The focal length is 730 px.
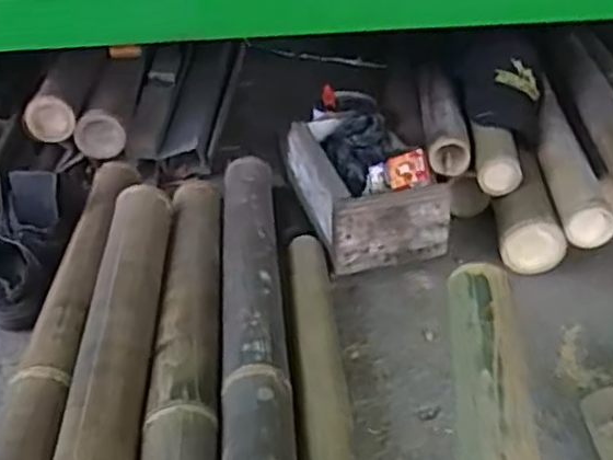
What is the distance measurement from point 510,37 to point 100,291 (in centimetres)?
83.5

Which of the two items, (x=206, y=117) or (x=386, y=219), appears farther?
(x=206, y=117)

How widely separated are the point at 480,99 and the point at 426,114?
10.3 centimetres

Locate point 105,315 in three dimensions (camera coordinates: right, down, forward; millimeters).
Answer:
(-234, 100, 841)

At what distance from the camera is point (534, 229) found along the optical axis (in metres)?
1.031

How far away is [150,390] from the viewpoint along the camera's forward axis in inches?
30.40

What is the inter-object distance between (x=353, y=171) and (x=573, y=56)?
50.9 cm

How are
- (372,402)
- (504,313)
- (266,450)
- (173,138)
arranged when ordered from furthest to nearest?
(173,138)
(372,402)
(266,450)
(504,313)

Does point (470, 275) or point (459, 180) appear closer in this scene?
point (470, 275)

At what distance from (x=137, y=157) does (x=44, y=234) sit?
29.6 cm

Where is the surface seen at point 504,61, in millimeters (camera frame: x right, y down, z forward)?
(332, -283, 1237)

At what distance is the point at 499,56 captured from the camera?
125.3 centimetres

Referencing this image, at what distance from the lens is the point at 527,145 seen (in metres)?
1.172

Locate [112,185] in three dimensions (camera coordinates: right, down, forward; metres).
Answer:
(-0.315, -0.072, 1.169)

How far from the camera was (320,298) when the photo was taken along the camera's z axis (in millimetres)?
964

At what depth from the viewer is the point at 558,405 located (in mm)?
882

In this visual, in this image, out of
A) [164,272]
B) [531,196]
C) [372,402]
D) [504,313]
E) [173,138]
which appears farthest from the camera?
[173,138]

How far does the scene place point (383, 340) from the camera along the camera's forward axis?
3.165 ft

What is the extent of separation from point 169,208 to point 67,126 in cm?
31.4

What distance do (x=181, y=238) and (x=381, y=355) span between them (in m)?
0.339

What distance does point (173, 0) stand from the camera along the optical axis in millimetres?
1130

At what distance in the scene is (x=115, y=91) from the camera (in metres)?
1.464
